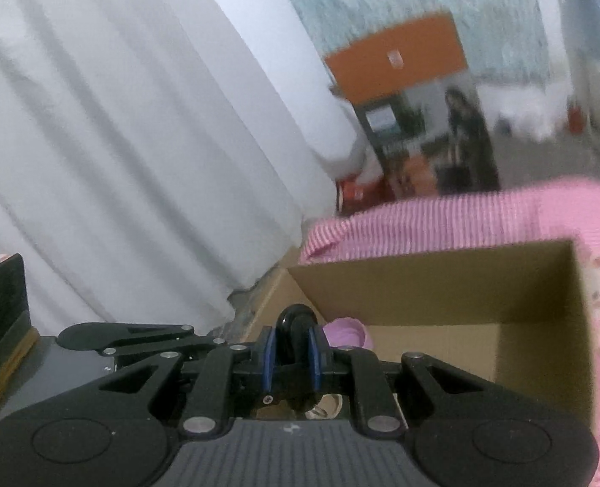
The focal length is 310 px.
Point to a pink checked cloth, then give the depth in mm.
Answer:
[463,219], 384 mm

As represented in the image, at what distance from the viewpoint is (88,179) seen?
2.900 feet

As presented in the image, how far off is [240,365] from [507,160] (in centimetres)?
144.1

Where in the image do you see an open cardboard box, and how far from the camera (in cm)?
(442, 282), 25.6 cm

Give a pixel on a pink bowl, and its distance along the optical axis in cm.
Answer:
[344, 333], 34.6 cm

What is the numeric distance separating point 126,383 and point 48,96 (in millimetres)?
1177

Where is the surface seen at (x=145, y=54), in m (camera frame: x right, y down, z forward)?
(-0.608, -0.767, 0.984)

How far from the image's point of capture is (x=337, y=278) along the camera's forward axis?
0.313 metres

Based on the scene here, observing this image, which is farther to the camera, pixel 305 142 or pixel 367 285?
pixel 305 142

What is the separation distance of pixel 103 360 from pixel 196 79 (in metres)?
1.327

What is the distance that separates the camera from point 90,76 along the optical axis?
832 millimetres

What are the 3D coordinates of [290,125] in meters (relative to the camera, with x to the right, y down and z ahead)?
(-0.040, -0.506, 1.283)

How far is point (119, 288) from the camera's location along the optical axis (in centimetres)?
95.1

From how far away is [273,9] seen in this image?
121.9 centimetres

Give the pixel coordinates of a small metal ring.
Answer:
[323, 411]

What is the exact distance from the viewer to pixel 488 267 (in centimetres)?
22.1

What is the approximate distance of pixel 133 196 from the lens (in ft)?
3.318

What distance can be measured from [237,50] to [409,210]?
1067mm

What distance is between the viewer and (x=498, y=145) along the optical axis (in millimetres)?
1227

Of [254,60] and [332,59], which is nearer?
[332,59]

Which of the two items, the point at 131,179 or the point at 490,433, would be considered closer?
the point at 490,433
